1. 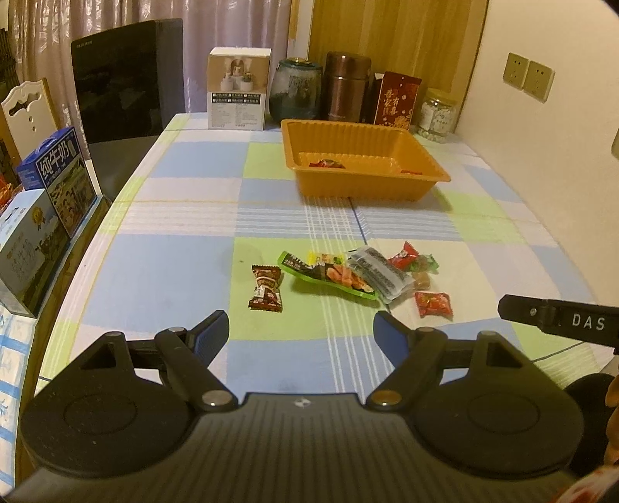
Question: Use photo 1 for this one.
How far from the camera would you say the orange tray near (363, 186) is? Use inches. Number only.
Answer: 17.2

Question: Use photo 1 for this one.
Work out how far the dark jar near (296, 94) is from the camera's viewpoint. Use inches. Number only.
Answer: 23.4

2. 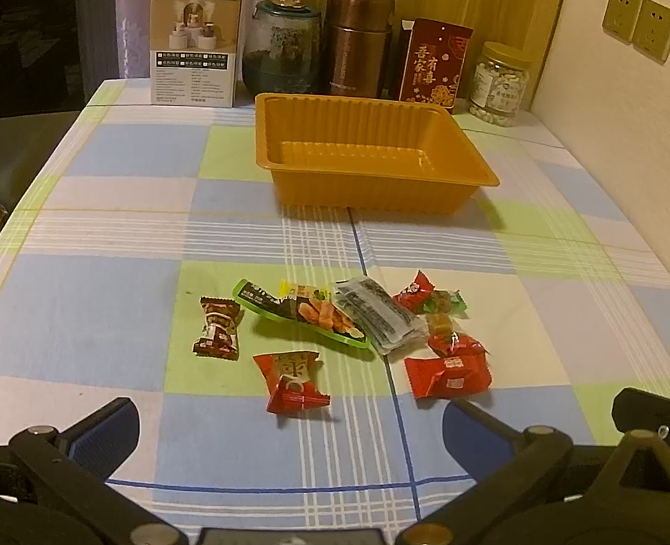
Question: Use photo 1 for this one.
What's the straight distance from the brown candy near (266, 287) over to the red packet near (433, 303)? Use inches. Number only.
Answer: 7.5

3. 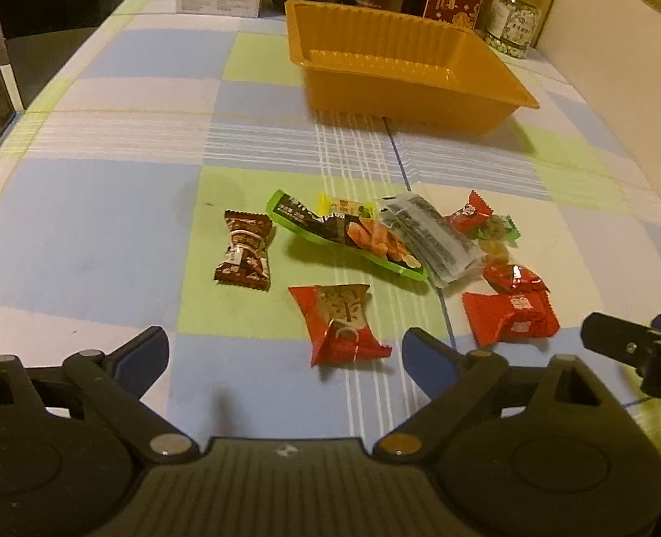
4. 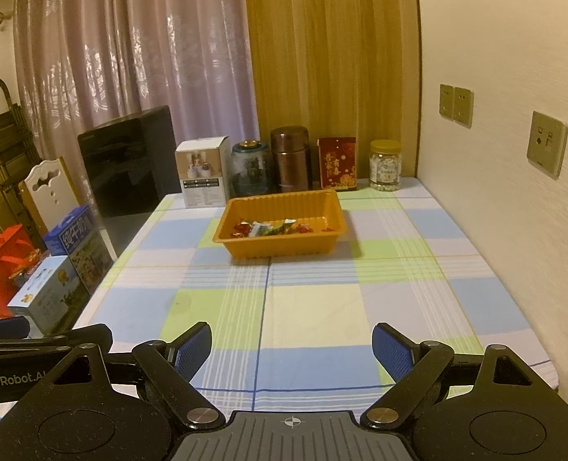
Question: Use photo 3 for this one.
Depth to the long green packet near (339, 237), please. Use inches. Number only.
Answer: 9.7

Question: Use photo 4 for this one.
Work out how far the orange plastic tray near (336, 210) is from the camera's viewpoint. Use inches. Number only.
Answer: 26.8

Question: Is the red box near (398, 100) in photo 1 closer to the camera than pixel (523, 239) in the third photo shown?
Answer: no

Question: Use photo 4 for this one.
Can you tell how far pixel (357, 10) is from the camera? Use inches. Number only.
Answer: 27.6

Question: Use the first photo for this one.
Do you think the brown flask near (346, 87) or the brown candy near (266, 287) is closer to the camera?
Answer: brown candy

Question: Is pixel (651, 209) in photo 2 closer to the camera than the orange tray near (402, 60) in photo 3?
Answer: no

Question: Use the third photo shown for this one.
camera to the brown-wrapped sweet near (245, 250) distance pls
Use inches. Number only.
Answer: 9.6

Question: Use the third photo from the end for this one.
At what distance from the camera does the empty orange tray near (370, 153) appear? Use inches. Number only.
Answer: 25.0

